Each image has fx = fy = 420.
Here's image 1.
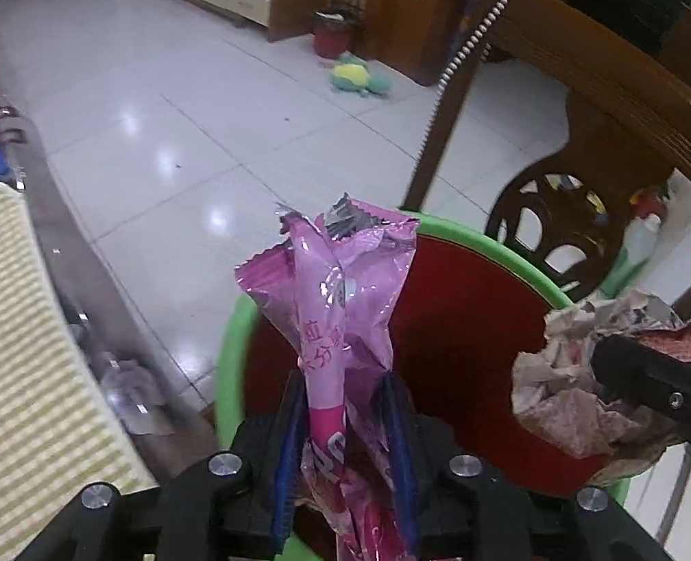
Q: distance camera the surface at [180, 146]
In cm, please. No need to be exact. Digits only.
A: 146
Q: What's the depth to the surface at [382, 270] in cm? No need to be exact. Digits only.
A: 11
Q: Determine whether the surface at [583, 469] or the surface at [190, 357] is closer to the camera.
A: surface at [583, 469]
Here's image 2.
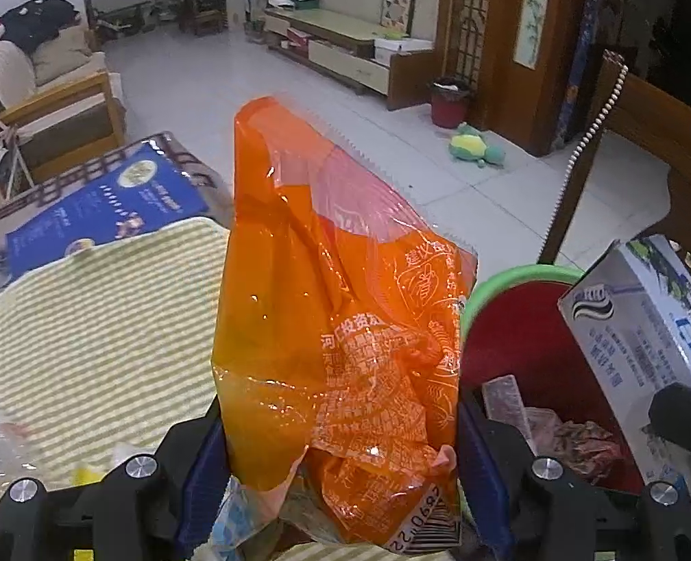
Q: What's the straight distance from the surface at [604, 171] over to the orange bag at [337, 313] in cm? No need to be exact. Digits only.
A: 253
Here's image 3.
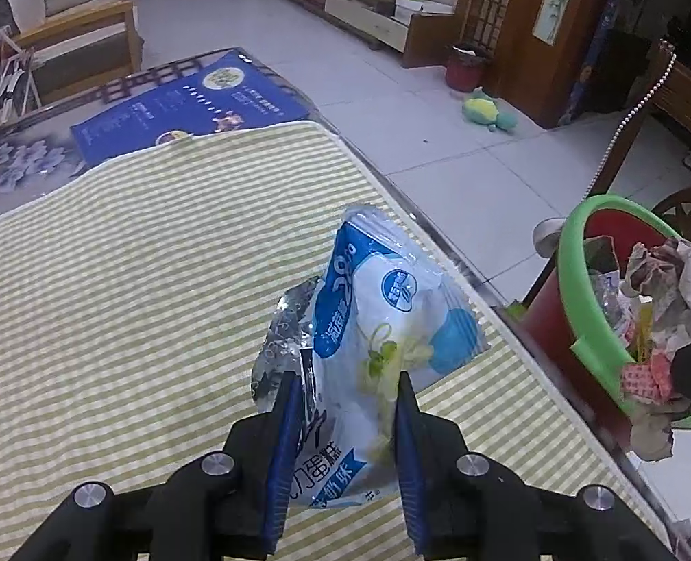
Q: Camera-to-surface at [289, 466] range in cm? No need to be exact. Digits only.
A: 9
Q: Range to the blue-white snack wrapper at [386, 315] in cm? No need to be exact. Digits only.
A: 11
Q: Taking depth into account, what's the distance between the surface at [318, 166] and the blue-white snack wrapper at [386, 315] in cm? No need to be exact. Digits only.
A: 33
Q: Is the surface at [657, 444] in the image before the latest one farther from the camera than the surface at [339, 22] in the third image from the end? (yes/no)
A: no
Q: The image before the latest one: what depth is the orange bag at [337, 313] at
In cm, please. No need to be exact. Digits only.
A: 9
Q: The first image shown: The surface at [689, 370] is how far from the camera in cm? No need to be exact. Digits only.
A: 9
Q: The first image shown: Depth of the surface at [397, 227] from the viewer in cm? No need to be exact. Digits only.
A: 11
